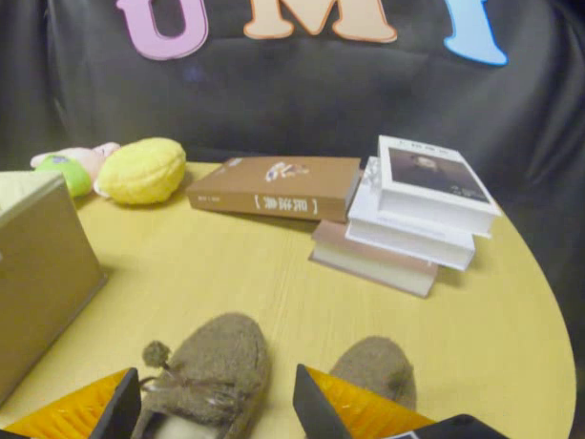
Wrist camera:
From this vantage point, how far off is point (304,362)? Around 0.271 m.
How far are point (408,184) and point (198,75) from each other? Around 0.634 m.
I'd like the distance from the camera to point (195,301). Around 0.330 m.
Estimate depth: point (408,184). Around 0.380 m.
